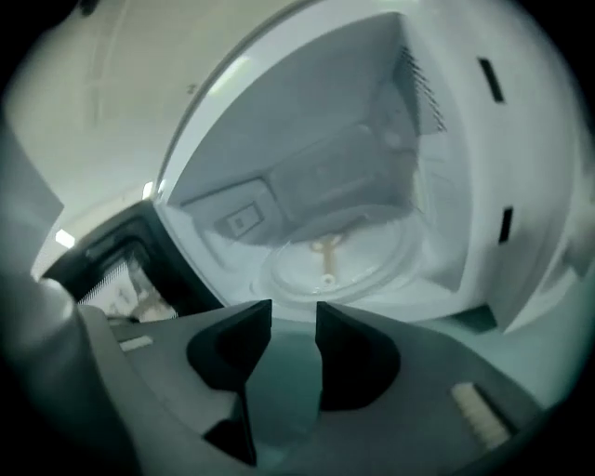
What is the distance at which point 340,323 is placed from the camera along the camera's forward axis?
68 mm

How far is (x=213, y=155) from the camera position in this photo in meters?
0.128

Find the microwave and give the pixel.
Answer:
[372,140]

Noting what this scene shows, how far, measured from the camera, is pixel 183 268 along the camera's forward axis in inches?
7.06

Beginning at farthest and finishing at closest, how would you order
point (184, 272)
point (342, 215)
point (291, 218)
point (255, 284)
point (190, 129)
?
point (291, 218) > point (342, 215) > point (255, 284) > point (184, 272) > point (190, 129)

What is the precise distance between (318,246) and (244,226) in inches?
7.13

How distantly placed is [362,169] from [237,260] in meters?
0.337

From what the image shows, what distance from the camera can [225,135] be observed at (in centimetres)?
10.4

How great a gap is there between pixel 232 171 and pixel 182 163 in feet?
0.396

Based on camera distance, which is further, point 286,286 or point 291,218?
point 291,218

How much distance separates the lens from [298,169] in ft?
1.148

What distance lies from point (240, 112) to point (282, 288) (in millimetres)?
206

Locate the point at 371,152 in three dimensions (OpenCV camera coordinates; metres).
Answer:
(0.165, -0.184, 0.261)

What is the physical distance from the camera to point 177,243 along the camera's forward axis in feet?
0.568

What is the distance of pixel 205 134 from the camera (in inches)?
3.40

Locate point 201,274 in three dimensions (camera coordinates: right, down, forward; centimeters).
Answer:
(-15.0, 6.2, 19.4)

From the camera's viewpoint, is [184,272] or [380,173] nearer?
[184,272]

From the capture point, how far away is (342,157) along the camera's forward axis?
295 mm
